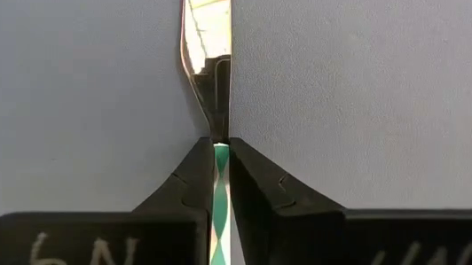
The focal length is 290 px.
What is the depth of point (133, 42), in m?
0.100
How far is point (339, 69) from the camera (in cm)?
10.1
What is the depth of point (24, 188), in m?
0.105
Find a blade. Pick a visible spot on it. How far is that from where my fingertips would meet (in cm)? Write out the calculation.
Where the fingertips would meet: at (225, 153), depth ≈ 10.9 cm
Blade: at (205, 29), depth ≈ 9.8 cm
Forward = object depth − fingertip depth = 9.8 − 10.9 = -1.1 cm
Right of the fingertips ≈ -0.8 cm
Down from the fingertips ≈ -4.4 cm
Straight-line distance = √(forward² + right² + down²) = √((-1.1)² + (-0.8)² + (-4.4)²) = 4.6 cm
